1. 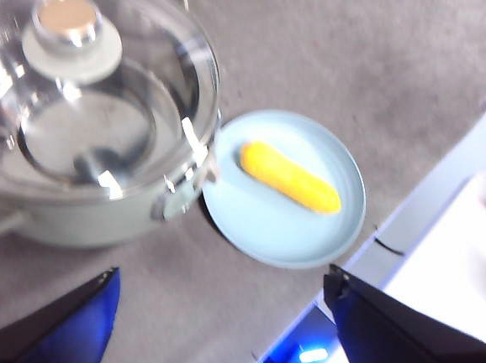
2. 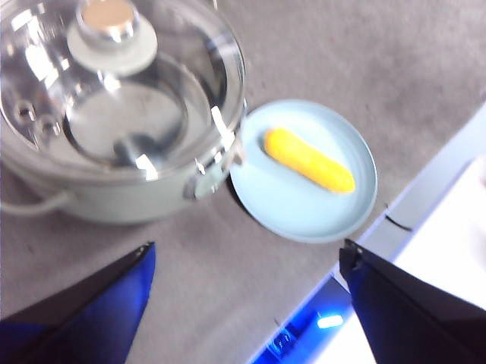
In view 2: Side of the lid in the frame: left.
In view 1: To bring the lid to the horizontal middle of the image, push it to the right.
